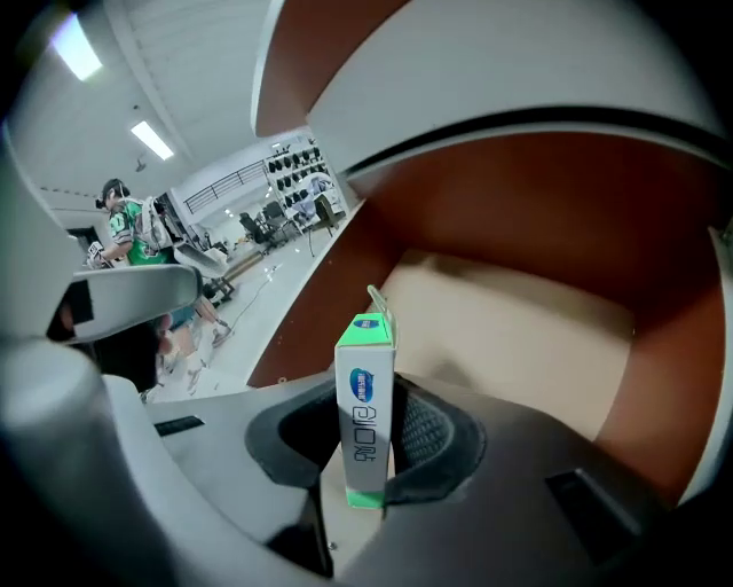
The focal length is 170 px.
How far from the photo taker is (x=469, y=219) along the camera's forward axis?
134 mm

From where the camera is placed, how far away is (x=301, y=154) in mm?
3291

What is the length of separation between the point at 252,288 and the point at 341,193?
2.497 m

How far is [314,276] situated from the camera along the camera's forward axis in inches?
7.52

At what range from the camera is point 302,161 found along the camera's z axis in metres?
3.355

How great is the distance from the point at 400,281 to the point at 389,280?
0.018 metres

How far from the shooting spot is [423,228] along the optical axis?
190 millimetres

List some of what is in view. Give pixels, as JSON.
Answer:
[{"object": "green-and-white box", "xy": [365, 413]}]

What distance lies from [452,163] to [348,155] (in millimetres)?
104

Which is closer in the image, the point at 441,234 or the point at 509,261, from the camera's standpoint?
the point at 509,261

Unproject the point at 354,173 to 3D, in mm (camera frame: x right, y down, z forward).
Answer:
(-16, -128, 171)

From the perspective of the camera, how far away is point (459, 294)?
0.179 metres

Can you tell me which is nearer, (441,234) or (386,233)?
(441,234)

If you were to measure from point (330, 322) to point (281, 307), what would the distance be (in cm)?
142.0

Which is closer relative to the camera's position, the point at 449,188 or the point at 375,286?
the point at 449,188

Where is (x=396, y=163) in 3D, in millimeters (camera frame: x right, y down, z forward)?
(23, -103, 123)

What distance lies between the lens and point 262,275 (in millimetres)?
2383

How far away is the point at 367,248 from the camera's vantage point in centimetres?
22.0
